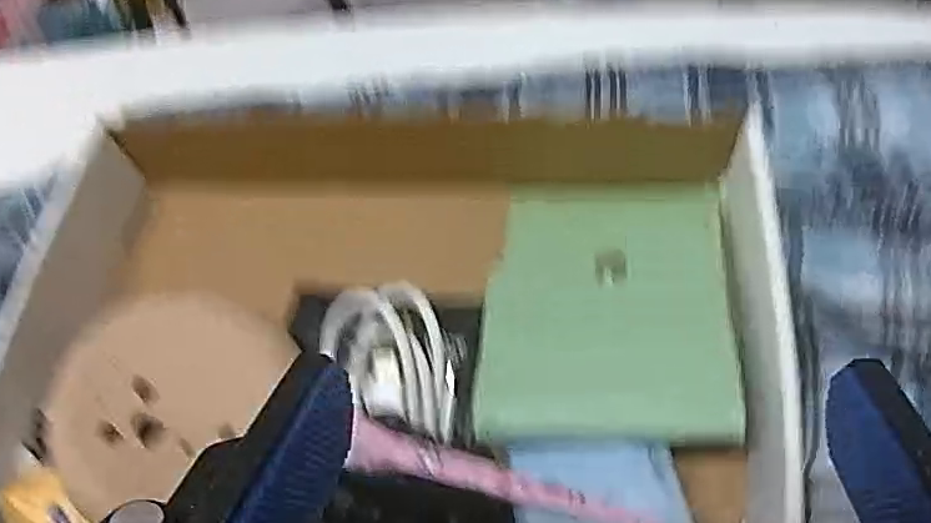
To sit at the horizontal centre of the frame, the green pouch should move left.
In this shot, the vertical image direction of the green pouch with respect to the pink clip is up.
